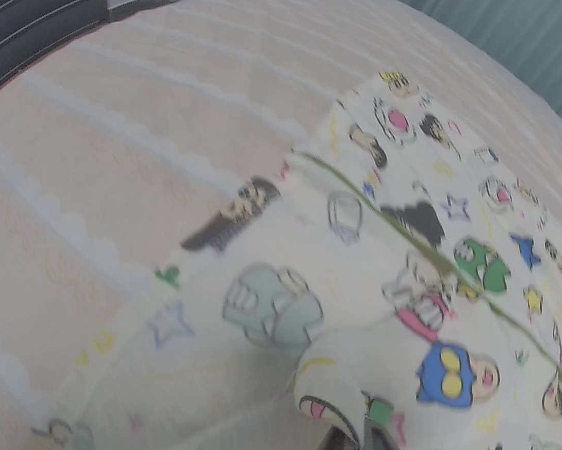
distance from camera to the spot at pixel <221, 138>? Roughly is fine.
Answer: about 8 in
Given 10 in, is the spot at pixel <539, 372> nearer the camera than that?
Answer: yes
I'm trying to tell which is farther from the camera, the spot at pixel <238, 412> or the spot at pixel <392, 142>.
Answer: the spot at pixel <392, 142>
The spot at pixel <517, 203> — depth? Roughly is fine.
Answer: about 8 in
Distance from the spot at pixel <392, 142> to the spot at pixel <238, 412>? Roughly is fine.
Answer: about 9 in
